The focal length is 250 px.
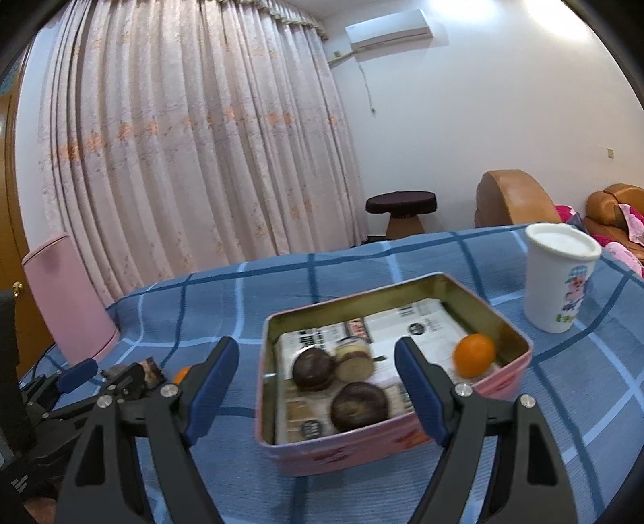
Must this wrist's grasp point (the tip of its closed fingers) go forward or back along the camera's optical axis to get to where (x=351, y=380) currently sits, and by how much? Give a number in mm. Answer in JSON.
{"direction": "forward", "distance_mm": 69}

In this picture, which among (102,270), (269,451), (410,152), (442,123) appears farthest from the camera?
(410,152)

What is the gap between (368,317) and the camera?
0.27 meters

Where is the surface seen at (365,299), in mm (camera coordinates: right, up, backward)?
(54, -25, -257)

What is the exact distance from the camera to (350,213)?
7.607 feet

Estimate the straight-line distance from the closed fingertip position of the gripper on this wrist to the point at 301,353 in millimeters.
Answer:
94

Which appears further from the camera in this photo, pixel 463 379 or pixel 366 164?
pixel 366 164

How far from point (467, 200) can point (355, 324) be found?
2.36 metres

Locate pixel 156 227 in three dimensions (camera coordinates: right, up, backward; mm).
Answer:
(-728, 226, -957)

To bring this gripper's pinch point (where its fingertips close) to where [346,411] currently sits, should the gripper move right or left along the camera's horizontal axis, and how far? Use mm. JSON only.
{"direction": "right", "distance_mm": 21}

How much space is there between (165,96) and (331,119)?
1.54 metres

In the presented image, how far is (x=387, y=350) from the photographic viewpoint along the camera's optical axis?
0.23m

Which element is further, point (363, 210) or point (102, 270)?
point (363, 210)

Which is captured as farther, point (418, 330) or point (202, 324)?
point (202, 324)

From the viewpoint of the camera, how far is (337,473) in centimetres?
12.7

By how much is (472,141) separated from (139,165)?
8.174 ft

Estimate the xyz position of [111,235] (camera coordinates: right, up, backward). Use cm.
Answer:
(-84.4, 16.8, -76.1)

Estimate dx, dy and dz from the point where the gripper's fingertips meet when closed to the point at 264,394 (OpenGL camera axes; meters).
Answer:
(-0.037, -0.048, -0.032)

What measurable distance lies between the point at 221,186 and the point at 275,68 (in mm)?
1110

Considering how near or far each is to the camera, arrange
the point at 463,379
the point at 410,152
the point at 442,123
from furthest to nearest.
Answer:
the point at 410,152 → the point at 442,123 → the point at 463,379

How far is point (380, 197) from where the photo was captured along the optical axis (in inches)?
81.29

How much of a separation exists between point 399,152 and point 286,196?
1.33 m

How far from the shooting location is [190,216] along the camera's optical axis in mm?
1110

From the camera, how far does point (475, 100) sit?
4.678ft

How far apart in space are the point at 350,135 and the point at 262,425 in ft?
8.71

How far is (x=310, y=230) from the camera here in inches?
73.43

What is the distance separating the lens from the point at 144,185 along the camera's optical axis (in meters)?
0.86
